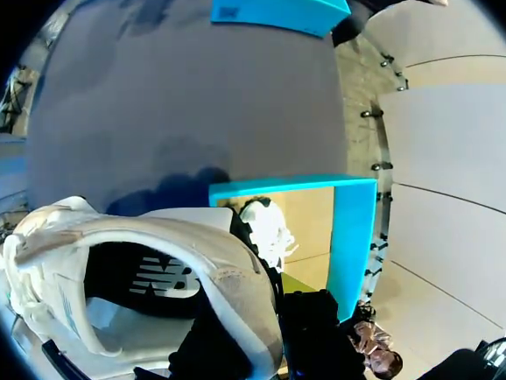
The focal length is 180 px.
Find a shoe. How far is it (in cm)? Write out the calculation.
Location: (271, 237)
Opposite edges: (254, 199), (284, 264)
Size in pixels = √((284 - 254)² + (264 - 199)²) = 72 px
Actual size ≈ 13.3 cm
Depth = focal length · actual size / size in pixels = 180 · 13.3 / 72 = 33.2 cm
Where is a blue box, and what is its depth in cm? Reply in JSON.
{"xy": [354, 192], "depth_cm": 37.3}
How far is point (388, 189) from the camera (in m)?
1.58
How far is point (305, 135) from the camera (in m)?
0.40
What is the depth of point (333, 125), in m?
0.41
